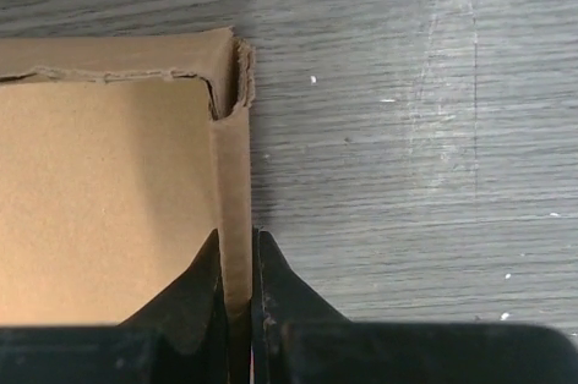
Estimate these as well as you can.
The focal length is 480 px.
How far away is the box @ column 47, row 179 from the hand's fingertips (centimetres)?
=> 6 centimeters
